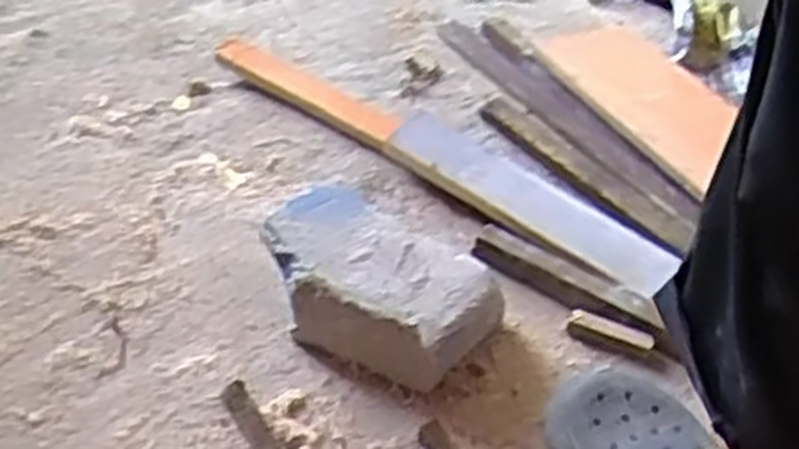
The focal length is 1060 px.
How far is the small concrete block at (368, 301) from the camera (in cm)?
94.5
